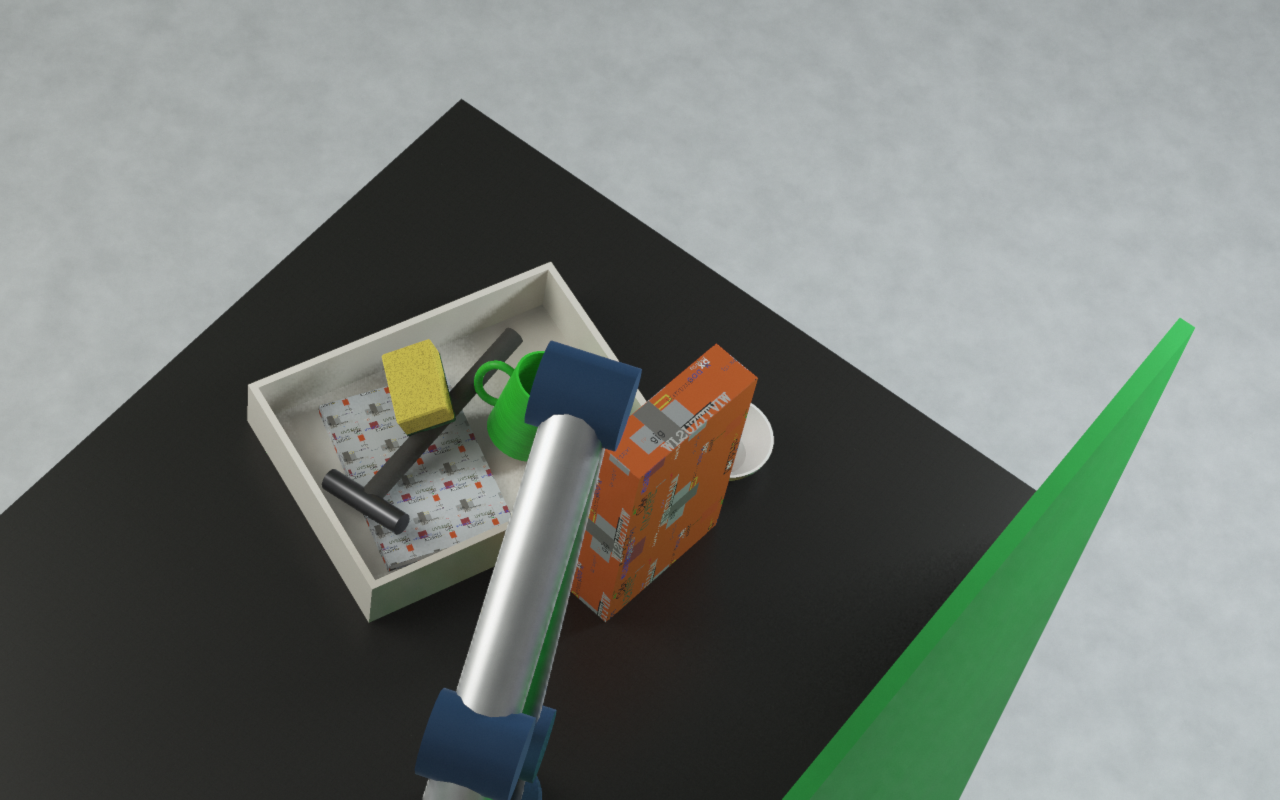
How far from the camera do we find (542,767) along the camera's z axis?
10.096ft

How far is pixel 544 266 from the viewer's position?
3.359 metres

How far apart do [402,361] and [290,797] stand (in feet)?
1.719

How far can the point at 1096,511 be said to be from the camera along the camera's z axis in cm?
326.1

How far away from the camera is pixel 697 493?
3133 millimetres

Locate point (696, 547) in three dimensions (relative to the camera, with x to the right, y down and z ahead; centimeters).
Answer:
(6.5, 17.0, 325.7)

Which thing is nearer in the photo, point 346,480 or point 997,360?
point 346,480

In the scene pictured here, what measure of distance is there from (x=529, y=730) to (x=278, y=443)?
0.850m

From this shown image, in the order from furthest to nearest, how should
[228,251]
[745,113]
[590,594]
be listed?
[745,113]
[228,251]
[590,594]

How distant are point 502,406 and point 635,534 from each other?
0.898 feet

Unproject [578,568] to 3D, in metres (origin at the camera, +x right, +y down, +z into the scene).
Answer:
(-0.069, 0.188, 3.155)

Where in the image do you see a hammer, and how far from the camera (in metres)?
(412, 449), 3.220 metres

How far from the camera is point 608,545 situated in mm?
3071

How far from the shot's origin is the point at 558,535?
2483 mm

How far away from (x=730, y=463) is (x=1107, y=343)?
1.520 metres

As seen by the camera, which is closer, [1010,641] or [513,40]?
[1010,641]

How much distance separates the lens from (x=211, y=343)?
3329 mm

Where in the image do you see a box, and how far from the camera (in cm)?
(663, 481), 300.4 cm

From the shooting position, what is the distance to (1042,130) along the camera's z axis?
475.4 cm
